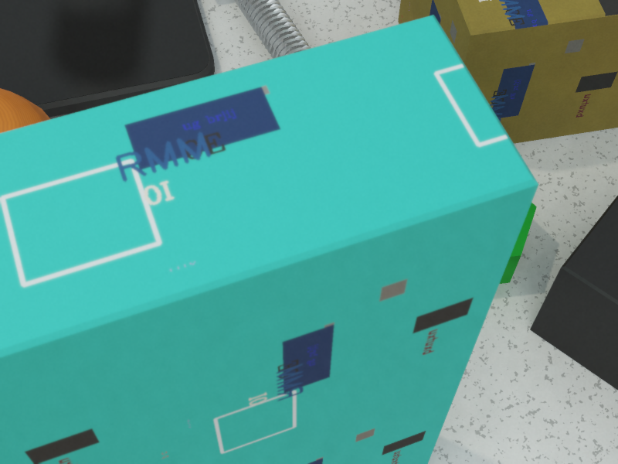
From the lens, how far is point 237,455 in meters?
0.20

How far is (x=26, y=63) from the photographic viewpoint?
0.38 metres

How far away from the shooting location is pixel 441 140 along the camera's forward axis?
0.476 feet

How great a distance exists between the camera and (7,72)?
38.1 cm

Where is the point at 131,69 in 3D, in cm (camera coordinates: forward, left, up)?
(38.3, 7.4, 6.8)

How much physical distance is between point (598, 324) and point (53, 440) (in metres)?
0.20

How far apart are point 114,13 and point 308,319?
28.4 cm

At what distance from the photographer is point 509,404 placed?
31.6 centimetres

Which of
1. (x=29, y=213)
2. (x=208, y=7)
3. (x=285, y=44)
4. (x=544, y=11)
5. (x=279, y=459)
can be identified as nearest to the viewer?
(x=29, y=213)

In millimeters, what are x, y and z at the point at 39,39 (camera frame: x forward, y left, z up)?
(391, 115, 82)

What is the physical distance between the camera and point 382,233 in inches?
5.38

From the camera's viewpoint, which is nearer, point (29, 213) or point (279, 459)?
point (29, 213)

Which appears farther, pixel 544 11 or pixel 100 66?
pixel 100 66

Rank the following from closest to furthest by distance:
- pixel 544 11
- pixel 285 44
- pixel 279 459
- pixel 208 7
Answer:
1. pixel 279 459
2. pixel 544 11
3. pixel 285 44
4. pixel 208 7

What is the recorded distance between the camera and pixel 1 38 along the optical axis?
391 millimetres

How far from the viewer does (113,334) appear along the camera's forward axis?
132 mm

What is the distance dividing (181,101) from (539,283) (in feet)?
0.73

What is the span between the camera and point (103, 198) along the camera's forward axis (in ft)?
0.45

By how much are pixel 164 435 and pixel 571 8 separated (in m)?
0.22

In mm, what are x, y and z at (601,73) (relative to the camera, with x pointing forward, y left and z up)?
(346, -111, 60)

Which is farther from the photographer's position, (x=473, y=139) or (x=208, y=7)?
(x=208, y=7)

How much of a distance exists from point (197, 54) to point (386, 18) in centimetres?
8.8

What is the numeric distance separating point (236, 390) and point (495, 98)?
0.21m
